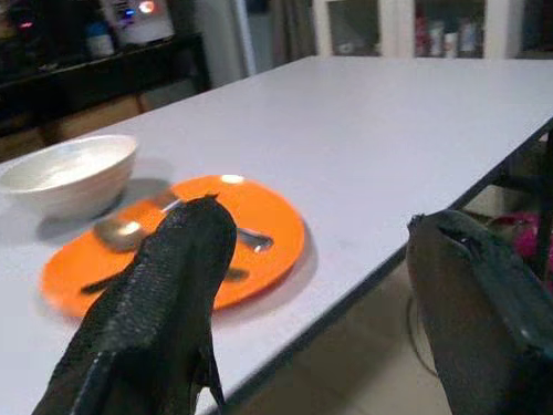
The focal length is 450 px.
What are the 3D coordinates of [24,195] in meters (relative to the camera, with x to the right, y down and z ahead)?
(-0.252, -0.012, 0.451)

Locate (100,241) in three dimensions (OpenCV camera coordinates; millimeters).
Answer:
(-168, 32, 430)

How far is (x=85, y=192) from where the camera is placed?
462 millimetres

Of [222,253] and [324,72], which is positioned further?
[324,72]

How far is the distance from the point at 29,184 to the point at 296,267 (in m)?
0.353

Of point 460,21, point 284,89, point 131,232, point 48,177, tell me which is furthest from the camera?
point 460,21

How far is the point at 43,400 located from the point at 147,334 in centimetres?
1.5

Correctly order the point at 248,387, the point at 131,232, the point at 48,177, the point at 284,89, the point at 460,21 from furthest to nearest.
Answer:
the point at 460,21, the point at 284,89, the point at 48,177, the point at 131,232, the point at 248,387

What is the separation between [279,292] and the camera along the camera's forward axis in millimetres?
342

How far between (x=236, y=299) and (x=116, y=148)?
322 millimetres

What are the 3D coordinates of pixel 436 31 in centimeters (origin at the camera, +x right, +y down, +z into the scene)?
(46.7, -51.4, 129.4)

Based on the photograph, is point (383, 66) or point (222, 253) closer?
point (222, 253)

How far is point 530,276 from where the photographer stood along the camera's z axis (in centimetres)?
7.0

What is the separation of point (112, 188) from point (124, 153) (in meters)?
0.087

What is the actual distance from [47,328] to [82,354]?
1.083ft

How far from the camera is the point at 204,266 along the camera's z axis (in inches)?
3.20

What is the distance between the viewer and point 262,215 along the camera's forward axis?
17.31 inches

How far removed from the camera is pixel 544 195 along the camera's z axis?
0.885 meters

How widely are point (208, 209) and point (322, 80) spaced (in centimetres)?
86.3

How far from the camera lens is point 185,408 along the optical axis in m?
0.076

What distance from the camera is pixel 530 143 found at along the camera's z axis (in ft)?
1.726

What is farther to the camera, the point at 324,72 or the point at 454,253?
the point at 324,72

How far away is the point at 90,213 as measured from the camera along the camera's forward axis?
19.55 inches
